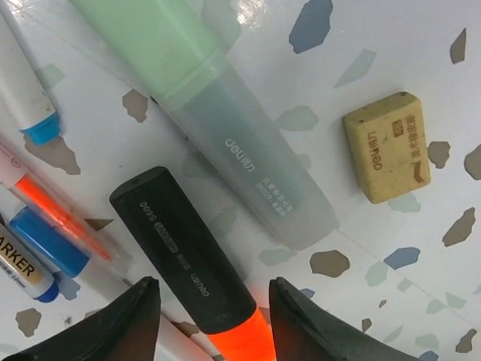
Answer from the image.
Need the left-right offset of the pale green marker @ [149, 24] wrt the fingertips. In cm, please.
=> left: 1.6 cm
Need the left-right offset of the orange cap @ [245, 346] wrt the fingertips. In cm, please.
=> right: 1.4 cm
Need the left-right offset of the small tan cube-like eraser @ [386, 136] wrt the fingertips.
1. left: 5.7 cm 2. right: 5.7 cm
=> 2. right: 5.7 cm
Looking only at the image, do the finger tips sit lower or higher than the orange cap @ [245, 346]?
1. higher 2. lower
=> 1. higher
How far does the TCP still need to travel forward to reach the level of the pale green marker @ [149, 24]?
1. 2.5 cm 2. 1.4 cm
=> 1. 2.5 cm
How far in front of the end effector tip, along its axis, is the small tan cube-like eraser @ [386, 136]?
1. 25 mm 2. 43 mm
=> 1. 25 mm
